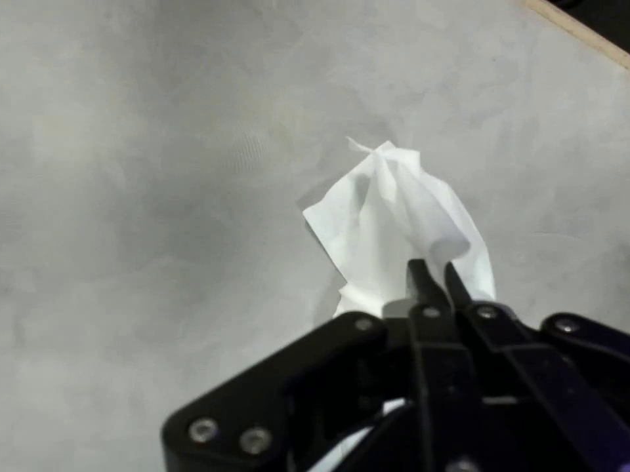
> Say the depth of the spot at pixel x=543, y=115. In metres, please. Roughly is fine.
Around 0.28 metres.
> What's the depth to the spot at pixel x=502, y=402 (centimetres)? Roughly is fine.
Around 10 centimetres.
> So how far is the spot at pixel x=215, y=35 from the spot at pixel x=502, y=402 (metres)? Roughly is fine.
Around 0.21 metres.
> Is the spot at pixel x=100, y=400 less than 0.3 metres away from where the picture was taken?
Yep.
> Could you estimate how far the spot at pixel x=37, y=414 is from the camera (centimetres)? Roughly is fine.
Around 24 centimetres.
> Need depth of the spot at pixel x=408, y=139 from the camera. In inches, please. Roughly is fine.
Around 10 inches.
